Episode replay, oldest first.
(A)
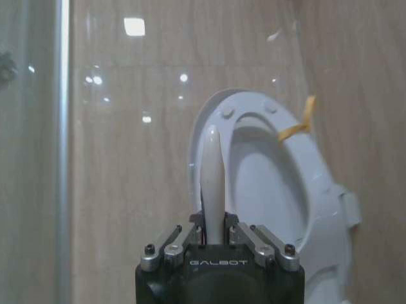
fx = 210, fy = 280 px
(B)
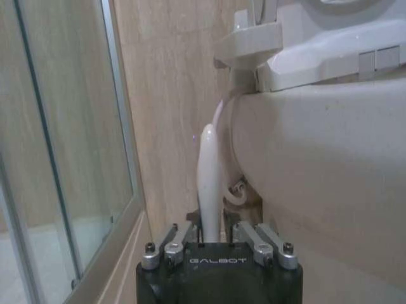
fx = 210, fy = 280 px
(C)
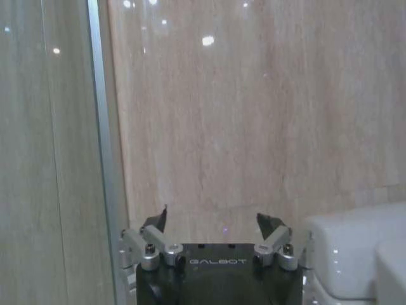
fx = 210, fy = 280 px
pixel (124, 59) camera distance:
443 mm.
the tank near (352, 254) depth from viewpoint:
297 mm.
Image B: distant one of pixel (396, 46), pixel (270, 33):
Pixel (396, 46).
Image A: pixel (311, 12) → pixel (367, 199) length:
705 mm.
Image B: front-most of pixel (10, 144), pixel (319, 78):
Pixel (10, 144).
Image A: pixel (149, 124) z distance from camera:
827 mm.
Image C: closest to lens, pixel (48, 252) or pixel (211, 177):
Pixel (211, 177).
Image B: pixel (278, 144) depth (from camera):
339 mm.
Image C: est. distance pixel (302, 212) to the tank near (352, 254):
140 mm.
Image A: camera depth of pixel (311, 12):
1022 mm.
